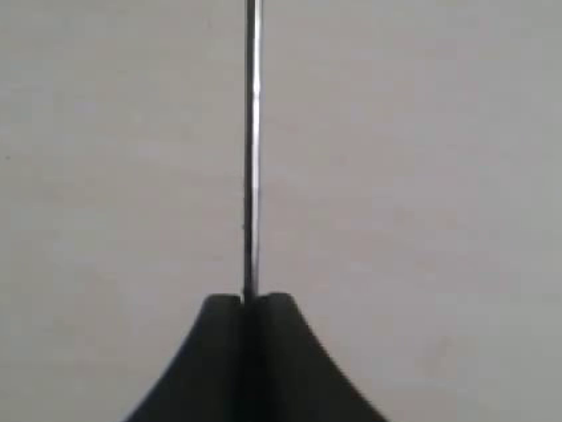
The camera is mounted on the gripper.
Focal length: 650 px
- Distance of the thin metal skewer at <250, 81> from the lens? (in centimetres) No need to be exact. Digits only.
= 24
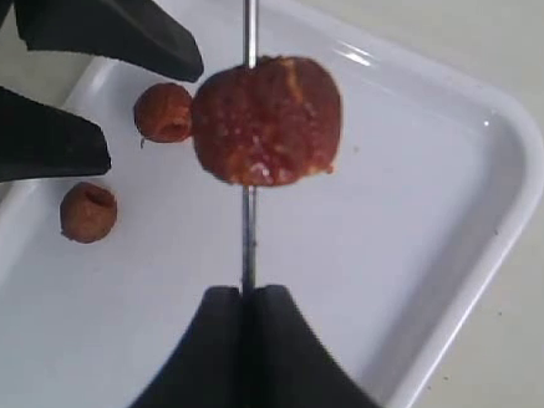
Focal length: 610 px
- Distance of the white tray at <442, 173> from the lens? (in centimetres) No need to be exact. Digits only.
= 22
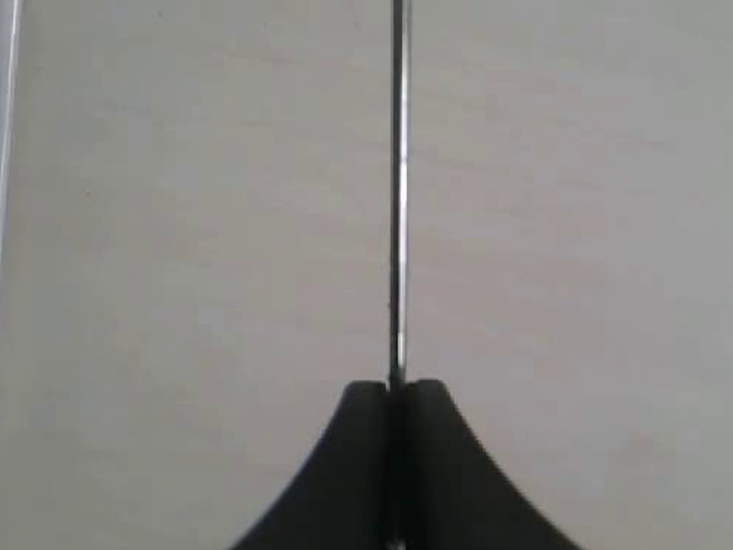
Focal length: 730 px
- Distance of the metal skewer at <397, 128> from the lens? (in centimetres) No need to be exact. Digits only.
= 21
